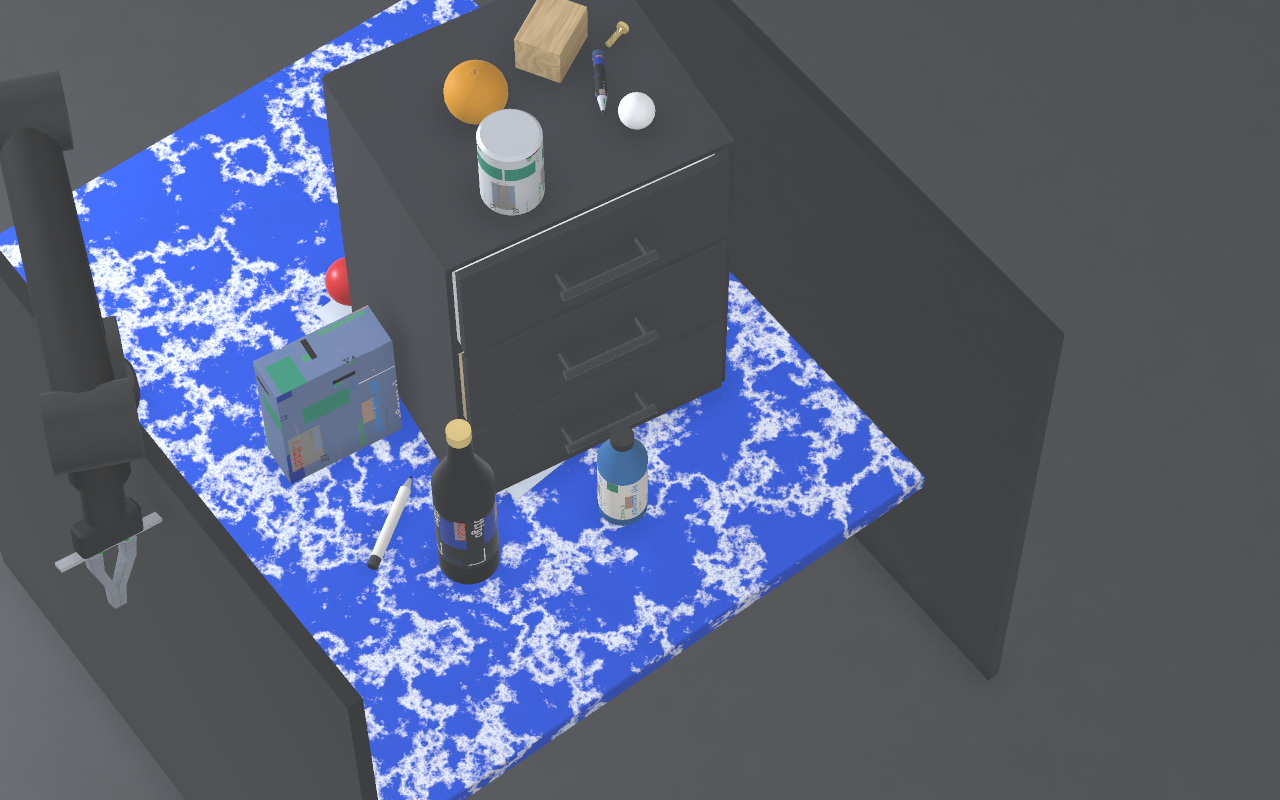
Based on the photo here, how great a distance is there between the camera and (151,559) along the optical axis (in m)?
4.06

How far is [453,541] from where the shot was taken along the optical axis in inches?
159.61

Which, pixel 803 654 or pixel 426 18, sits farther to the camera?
pixel 803 654

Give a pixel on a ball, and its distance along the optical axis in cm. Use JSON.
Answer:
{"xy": [636, 110], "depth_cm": 383.8}

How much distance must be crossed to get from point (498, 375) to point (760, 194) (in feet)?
2.61

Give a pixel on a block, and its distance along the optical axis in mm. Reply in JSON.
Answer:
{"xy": [551, 38], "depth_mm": 3874}

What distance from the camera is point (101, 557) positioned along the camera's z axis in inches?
150.37

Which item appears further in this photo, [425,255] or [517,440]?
[517,440]

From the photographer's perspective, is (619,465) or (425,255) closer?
(425,255)

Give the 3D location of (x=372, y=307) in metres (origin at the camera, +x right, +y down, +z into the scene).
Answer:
(-0.335, -0.116, 4.201)

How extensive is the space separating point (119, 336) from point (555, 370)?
0.58 m

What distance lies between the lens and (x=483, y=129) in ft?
12.25

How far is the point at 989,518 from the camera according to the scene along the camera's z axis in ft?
15.09

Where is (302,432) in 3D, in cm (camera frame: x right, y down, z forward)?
(-41.6, 4.0, 413.5)

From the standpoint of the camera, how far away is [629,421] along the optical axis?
4.16 metres

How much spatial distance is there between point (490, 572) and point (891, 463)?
528 mm

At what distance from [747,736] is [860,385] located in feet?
1.81

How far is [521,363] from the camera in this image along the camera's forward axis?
3.98 metres

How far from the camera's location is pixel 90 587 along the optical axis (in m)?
4.52
